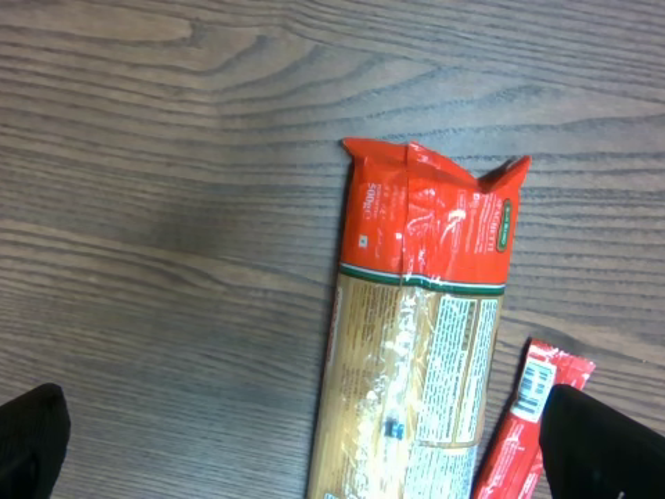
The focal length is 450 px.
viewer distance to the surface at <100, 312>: 24 cm
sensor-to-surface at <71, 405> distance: 25 cm
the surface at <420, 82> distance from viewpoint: 24 cm
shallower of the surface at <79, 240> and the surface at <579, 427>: the surface at <579, 427>
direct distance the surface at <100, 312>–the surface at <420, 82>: 21 cm
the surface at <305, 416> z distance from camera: 26 cm
